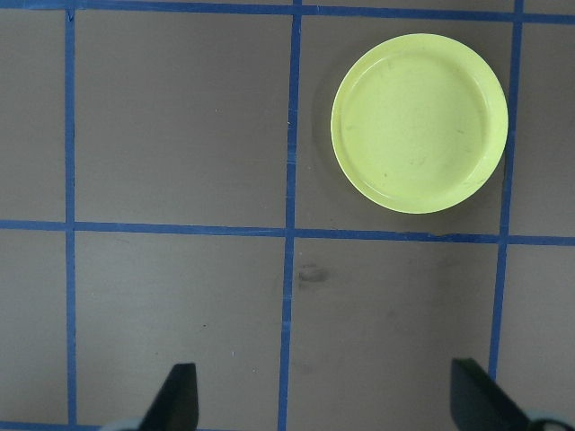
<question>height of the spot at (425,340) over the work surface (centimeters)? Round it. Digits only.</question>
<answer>0</answer>
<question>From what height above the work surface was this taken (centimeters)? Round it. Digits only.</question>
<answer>46</answer>
